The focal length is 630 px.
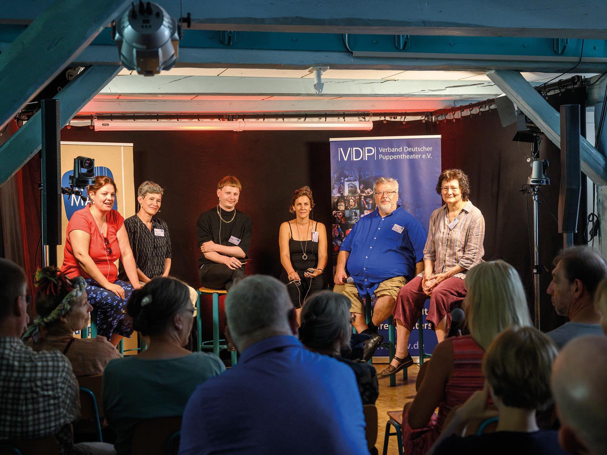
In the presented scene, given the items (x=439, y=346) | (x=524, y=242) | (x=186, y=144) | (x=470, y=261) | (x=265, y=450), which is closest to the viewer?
(x=265, y=450)

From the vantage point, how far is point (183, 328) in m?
2.17

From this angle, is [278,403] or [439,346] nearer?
[278,403]

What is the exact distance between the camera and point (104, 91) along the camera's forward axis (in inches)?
216

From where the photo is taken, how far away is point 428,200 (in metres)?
5.93

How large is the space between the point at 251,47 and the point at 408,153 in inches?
89.5

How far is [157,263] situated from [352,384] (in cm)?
413

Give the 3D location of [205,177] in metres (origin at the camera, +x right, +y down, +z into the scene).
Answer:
(-1.06, -0.54, 6.81)

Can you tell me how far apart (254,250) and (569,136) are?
154 inches

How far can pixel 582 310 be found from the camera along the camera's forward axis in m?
2.45

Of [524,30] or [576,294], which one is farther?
[524,30]

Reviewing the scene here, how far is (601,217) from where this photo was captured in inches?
188

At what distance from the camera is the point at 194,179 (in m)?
6.78

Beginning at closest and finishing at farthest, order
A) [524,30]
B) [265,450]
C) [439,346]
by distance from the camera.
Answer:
1. [265,450]
2. [439,346]
3. [524,30]

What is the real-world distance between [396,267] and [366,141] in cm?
134

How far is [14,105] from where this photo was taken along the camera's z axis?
2323 mm

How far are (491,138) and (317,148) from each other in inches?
74.4

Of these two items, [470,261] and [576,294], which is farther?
[470,261]

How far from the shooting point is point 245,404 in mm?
1472

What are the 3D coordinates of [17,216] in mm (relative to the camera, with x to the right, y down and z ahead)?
(-2413, -97, 5333)

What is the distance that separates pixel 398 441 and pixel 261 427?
1.27 metres

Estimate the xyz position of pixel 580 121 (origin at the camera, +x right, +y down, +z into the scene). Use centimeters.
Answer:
(211, -80, 475)

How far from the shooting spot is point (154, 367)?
1985mm
